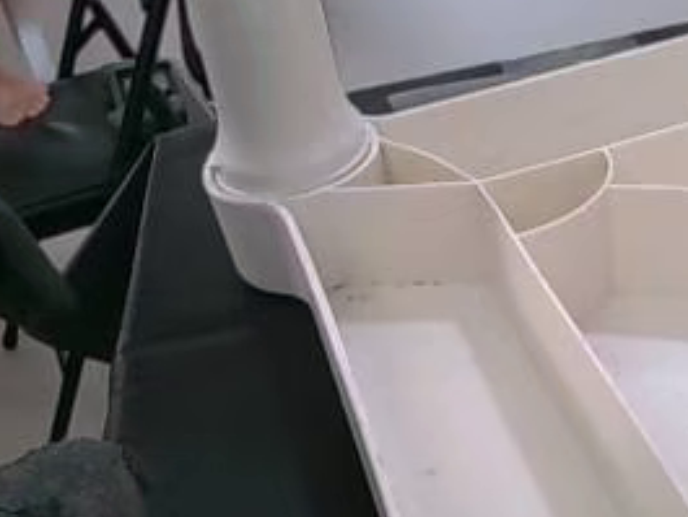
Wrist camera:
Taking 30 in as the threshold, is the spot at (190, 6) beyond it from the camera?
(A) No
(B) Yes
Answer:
(A)
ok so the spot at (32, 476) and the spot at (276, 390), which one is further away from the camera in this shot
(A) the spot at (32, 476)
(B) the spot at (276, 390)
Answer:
(B)
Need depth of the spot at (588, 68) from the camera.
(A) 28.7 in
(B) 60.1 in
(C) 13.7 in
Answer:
(C)
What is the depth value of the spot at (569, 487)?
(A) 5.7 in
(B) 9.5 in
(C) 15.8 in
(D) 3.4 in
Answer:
(B)
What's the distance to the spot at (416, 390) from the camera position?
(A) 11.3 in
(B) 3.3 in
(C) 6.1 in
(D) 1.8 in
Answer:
(A)
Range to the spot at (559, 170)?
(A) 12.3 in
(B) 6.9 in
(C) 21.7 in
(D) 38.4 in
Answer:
(A)
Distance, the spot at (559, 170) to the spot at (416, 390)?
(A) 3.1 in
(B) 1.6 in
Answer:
(A)
